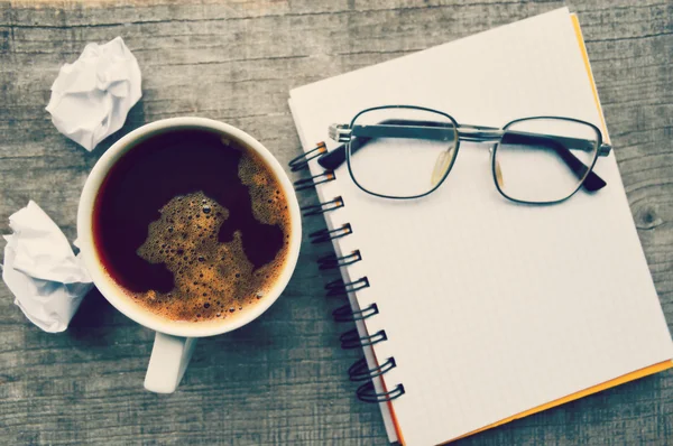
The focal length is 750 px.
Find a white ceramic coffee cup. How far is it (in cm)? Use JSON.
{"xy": [165, 328], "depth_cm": 33.2}
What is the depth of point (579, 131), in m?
0.38
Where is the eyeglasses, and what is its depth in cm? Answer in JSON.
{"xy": [435, 146], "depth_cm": 37.7}
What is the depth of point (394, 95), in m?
0.38
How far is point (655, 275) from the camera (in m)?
0.40
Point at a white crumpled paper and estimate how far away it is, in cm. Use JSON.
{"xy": [95, 93], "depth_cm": 38.0}
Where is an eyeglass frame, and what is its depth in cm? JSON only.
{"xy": [472, 137], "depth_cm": 37.6}
